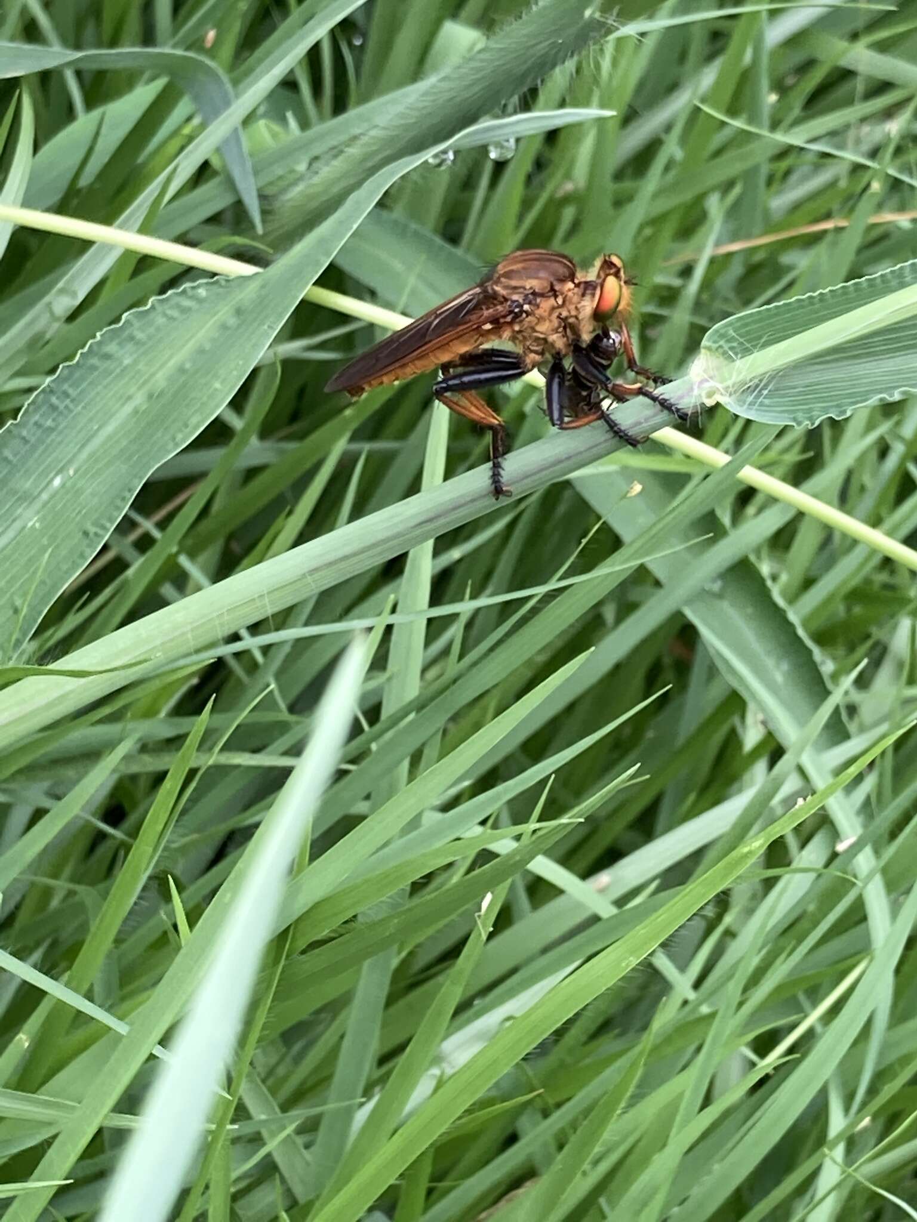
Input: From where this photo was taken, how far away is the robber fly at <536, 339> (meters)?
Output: Approximately 0.138 m.
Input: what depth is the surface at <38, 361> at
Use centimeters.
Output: Approximately 12.4 cm.
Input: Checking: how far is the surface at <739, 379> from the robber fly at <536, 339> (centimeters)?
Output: Approximately 4.3 cm.
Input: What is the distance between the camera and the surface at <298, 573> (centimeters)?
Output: Approximately 9.4 cm.
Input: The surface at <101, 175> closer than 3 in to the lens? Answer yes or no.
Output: No.
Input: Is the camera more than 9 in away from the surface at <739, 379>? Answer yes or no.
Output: No.
